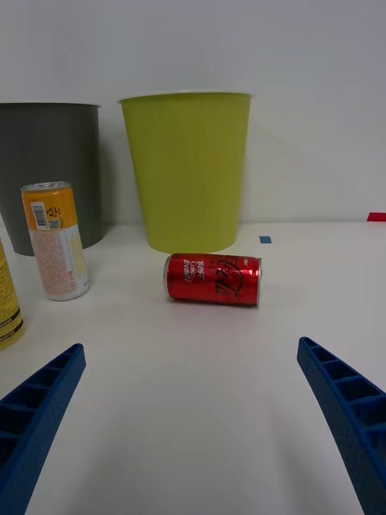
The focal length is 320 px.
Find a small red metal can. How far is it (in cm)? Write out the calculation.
Pixel: (214, 280)
Opposite edges: (166, 276), (259, 282)
Apparent size = √((259 − 166)² + (282 − 276)²) = 93 px
Physical size ≈ 9.9 cm
Distance = focal length × physical size / apparent size = 320 × 9.9 / 93 = 34.1 cm
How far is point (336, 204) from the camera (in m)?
0.631
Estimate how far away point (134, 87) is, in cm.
57.0
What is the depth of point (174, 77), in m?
0.560
